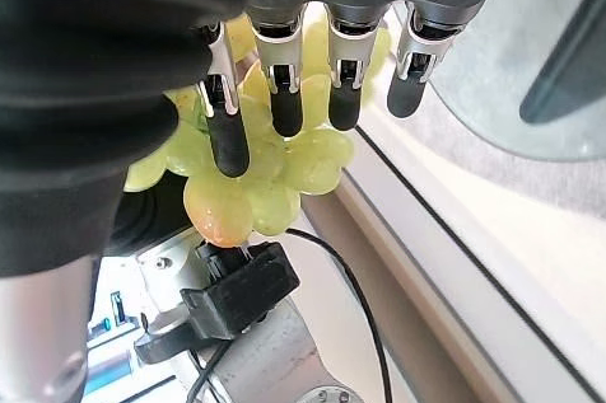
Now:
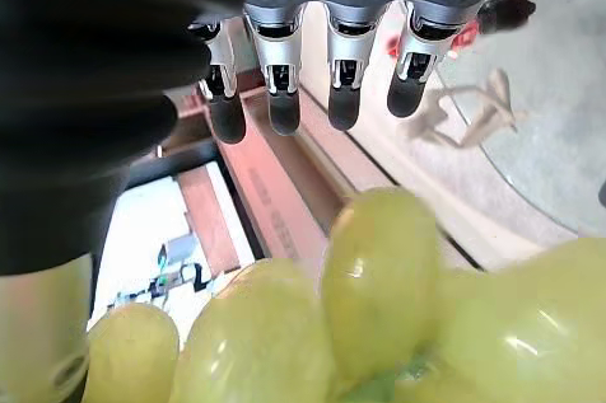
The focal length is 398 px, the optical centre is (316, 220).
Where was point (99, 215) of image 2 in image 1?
on the gripper
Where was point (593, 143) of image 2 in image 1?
[527, 69]
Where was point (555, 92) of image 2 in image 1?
[498, 16]
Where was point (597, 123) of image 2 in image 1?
[532, 49]
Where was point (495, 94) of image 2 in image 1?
hidden
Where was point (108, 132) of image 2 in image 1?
on the gripper
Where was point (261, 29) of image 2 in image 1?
on the gripper
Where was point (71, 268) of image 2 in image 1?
on the gripper
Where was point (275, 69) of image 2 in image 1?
on the gripper
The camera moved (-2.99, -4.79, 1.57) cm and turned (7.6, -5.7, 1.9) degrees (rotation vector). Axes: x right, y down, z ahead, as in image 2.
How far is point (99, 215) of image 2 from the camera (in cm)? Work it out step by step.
Same point in image 1: it moves with the camera, so can't triangulate
Depth by eye ≈ 5.6 cm
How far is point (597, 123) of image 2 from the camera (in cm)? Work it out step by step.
Same point in image 1: (532, 49)
Lens distortion: small
Without the rotation = (532, 49) rotated by (-7.6, 5.7, -1.9) degrees = (569, 93)
Parallax in y = 93 - 123 = -30 px
Pixels from centre = 93 - 220 = -127 px
Depth = (focal length × move down - pixels from centre × move ahead) / parallax = (398 × (-4.79) - (-127) × 1.57) / (-30) = (-1906.42 - (-199.39)) / (-30) = -1707.03 / (-30) = 56.9 cm
